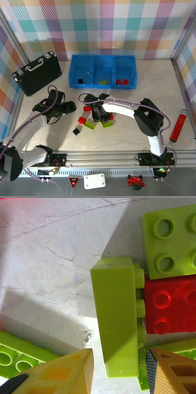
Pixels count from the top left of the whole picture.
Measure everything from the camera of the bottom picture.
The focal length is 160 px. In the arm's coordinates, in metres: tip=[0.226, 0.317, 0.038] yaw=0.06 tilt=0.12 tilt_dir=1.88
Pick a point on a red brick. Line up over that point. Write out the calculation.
Red brick: at (193, 306)
Going straight down, the gripper lands at: (120, 357)
Gap right in the picture ≈ 0.039 m
Gap up in the picture ≈ 0.031 m
Picture right, in the arm's axes = (cos(yaw), sin(yaw)) = (cos(0.06), sin(0.06)) = (0.998, 0.060)
Picture up, in the arm's axes = (-sin(yaw), cos(yaw)) = (-0.060, 0.998)
Move = gap right × picture right + gap up × picture up = 0.039 × (0.998, 0.060) + 0.031 × (-0.060, 0.998) = (0.037, 0.033) m
Target = tip + move = (0.226, 0.317) + (0.037, 0.033) = (0.263, 0.350) m
Length of the move = √(0.037² + 0.033²) = 0.050 m
Lined up already (within 0.02 m)? 0.050 ≥ 0.02, so no
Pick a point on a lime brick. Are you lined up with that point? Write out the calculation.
Lime brick: at (117, 316)
Going straight down, the gripper lands at: (120, 357)
Gap right in the picture ≈ -0.001 m
Gap up in the picture ≈ 0.030 m
Picture right, in the arm's axes = (cos(yaw), sin(yaw)) = (cos(0.06), sin(0.06)) = (0.998, 0.060)
Picture up, in the arm's axes = (-sin(yaw), cos(yaw)) = (-0.060, 0.998)
Move = gap right × picture right + gap up × picture up = -0.001 × (0.998, 0.060) + 0.030 × (-0.060, 0.998) = (-0.003, 0.030) m
Target = tip + move = (0.226, 0.317) + (-0.003, 0.030) = (0.223, 0.347) m
Length of the move = √((-0.003)² + 0.030²) = 0.030 m
Lined up (within 0.02 m)? 0.030 ≥ 0.02, so no
